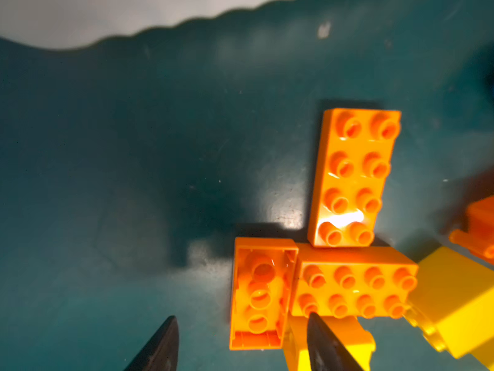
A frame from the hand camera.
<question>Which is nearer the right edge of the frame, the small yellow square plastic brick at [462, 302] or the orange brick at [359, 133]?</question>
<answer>the small yellow square plastic brick</answer>
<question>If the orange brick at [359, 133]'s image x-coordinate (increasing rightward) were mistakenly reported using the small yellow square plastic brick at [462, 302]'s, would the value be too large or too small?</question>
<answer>too large</answer>
